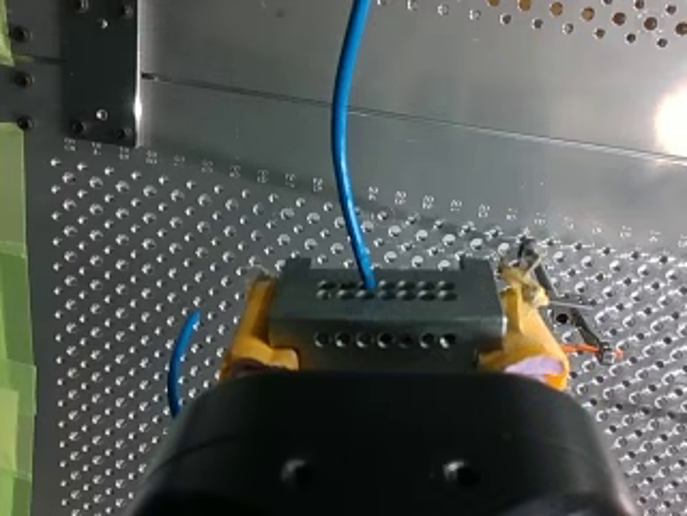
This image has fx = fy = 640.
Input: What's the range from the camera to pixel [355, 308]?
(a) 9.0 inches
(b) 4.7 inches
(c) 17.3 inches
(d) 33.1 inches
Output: (b)
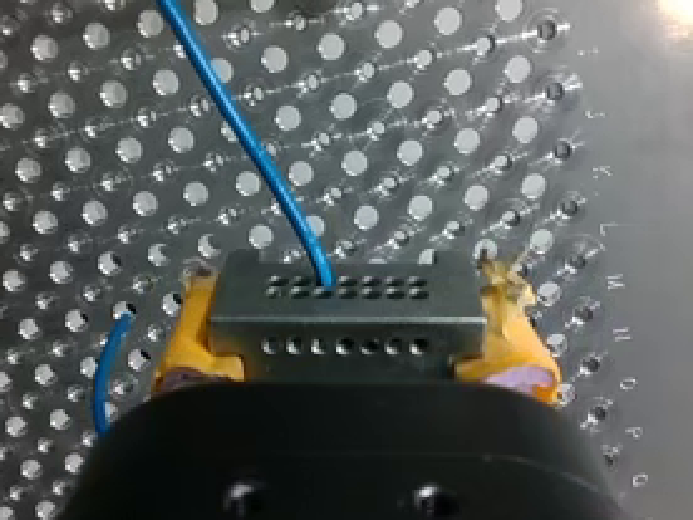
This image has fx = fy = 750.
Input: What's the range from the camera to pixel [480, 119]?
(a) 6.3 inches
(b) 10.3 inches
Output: (b)
